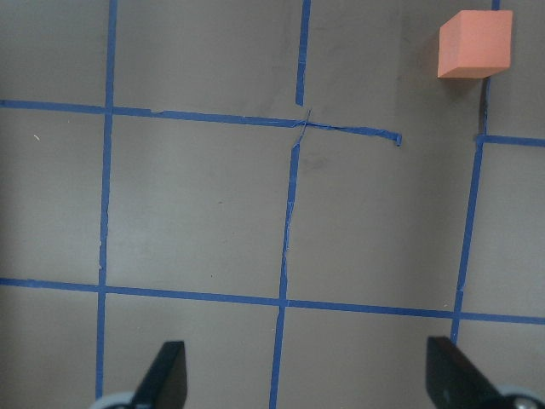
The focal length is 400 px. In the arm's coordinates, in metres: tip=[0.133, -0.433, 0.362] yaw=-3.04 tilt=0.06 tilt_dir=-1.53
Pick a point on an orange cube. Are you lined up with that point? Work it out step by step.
Orange cube: pixel (475, 37)
Going straight down, the gripper lands at: (285, 237)
Error right in the image ~ 0.216 m
Error up in the image ~ 0.229 m
Image right, in the arm's axes = (cos(yaw), sin(yaw)) = (cos(-3.04), sin(-3.04)) = (-0.995, -0.101)
Image up, in the arm's axes = (-sin(yaw), cos(yaw)) = (0.101, -0.995)
Move = error right * image right + error up * image up = 0.216 * (-0.995, -0.101) + 0.229 * (0.101, -0.995) = (-0.192, -0.250) m
New position = tip + move = (0.133, -0.433) + (-0.192, -0.250) = (-0.059, -0.683) m
Distance to move = sqrt((-0.192)**2 + (-0.250)**2) = 0.315 m
Lined up (within 0.02 m)? 0.315 >= 0.02, so no
